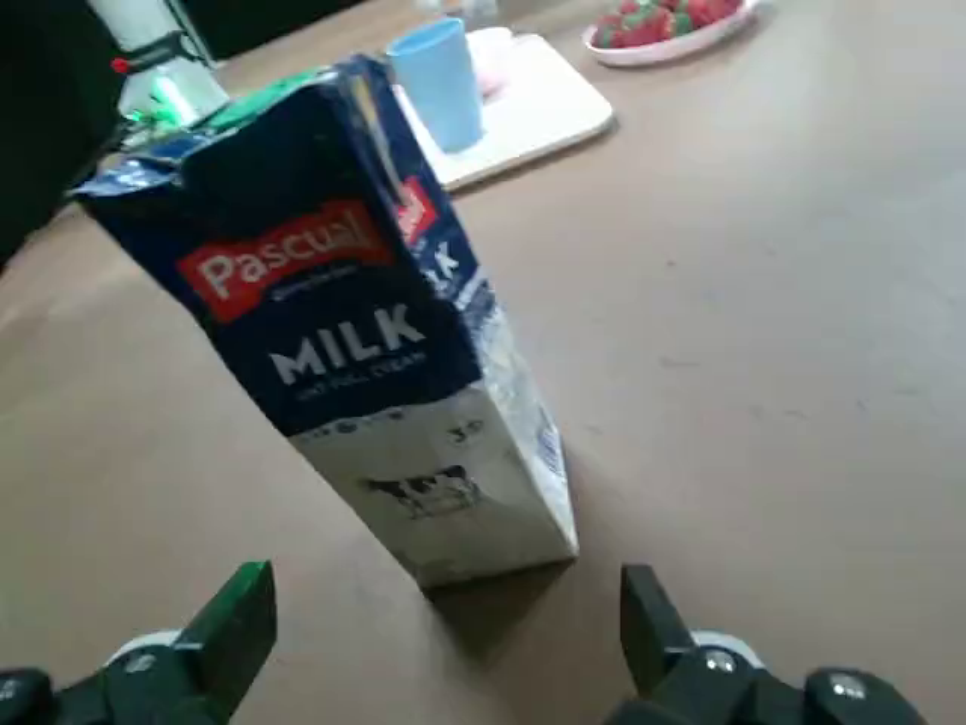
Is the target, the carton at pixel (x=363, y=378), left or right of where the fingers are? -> Going by the photo, left.
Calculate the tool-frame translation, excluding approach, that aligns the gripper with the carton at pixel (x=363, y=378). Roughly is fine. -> Shift 0.03 meters left and 0.05 meters up.
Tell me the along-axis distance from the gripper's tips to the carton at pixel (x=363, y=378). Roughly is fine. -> Something like 0.02 meters.
